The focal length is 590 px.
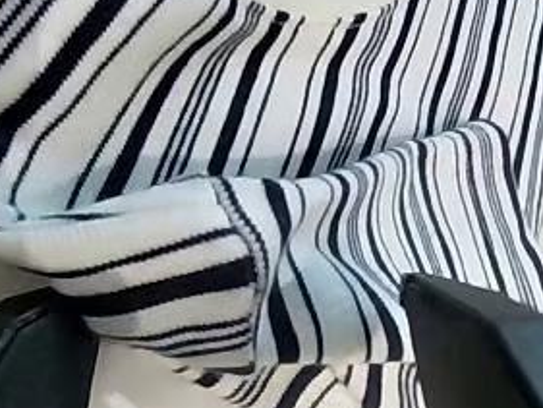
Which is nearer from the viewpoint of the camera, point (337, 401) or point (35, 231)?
point (35, 231)

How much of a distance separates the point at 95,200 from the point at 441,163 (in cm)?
9.5

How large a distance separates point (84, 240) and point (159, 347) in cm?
2.0

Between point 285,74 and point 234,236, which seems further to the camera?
point 285,74

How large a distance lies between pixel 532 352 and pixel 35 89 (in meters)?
0.073

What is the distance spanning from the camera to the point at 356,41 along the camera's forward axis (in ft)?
0.465

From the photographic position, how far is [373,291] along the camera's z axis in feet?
0.370

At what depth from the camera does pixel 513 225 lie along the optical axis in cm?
17.5

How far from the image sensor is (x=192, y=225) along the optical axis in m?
0.079

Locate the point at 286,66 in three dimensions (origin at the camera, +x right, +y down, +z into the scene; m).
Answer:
(0.003, -0.028, 0.124)

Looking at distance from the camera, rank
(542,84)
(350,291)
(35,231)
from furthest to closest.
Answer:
(542,84) → (350,291) → (35,231)

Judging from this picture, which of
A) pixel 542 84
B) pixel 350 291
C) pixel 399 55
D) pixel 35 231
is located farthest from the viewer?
pixel 542 84

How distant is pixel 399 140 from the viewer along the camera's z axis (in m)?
0.149

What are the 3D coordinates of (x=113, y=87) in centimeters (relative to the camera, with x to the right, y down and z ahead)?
(-2.4, -1.8, 9.1)

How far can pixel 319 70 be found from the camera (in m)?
0.131

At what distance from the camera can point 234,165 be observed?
111 mm

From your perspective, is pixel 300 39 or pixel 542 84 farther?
pixel 542 84

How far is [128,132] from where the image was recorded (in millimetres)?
94

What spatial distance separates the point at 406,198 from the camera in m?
0.136

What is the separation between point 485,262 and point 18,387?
4.98 inches

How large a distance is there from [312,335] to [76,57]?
58mm

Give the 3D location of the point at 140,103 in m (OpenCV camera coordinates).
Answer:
(-0.021, -0.016, 0.095)

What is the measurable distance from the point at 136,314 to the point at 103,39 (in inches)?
1.61
